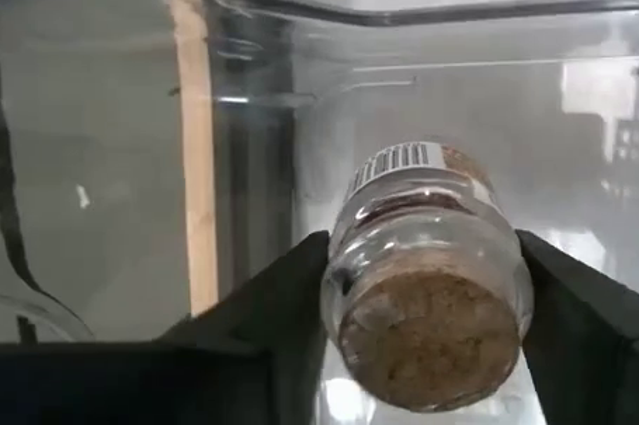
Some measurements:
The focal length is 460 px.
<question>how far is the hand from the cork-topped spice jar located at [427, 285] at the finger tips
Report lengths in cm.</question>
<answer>approx 4.1 cm</answer>
